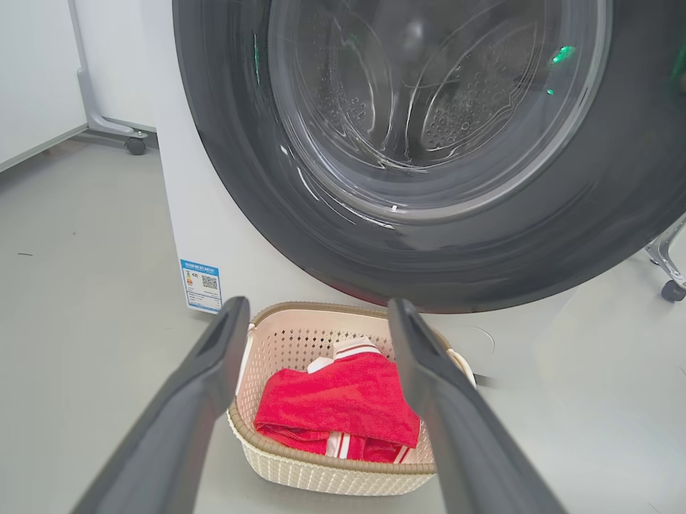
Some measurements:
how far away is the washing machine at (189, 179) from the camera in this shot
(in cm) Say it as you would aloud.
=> Forty-two centimetres
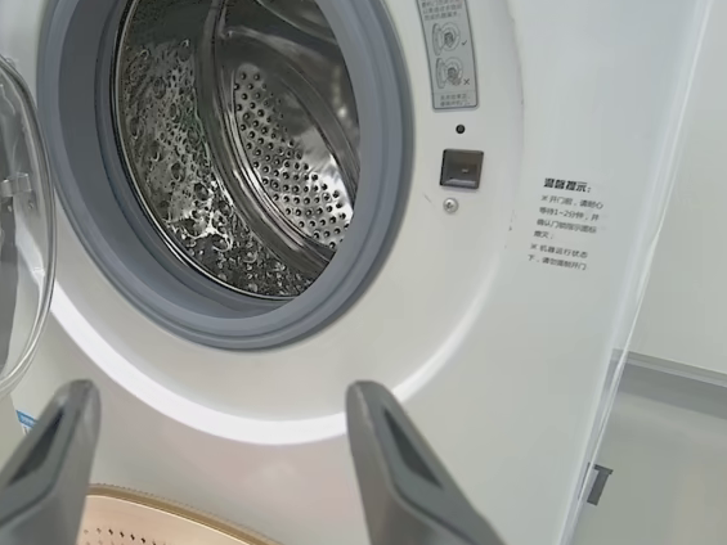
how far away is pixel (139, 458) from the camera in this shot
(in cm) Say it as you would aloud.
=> Fifty-four centimetres
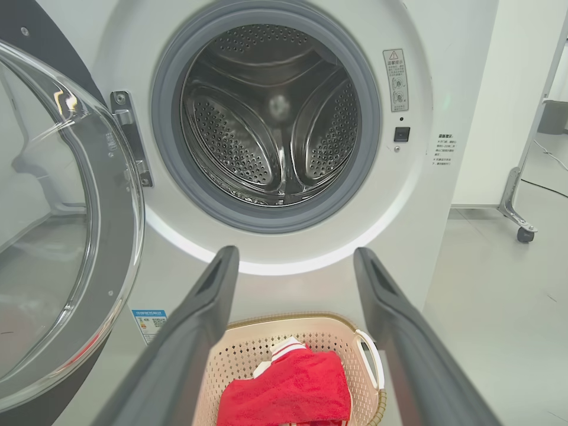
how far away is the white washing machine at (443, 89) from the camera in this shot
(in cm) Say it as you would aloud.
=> Thirty-five centimetres
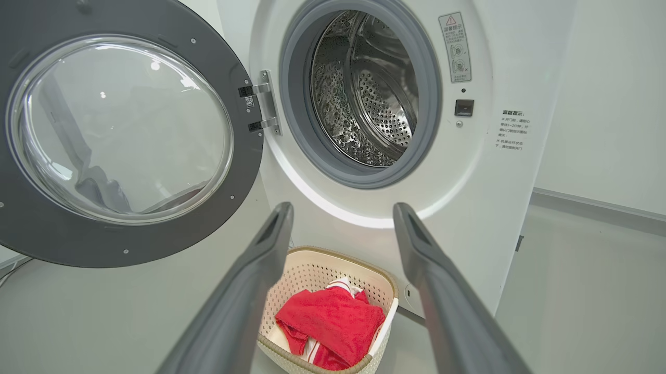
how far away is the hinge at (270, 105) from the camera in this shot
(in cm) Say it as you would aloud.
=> Fifty-one centimetres
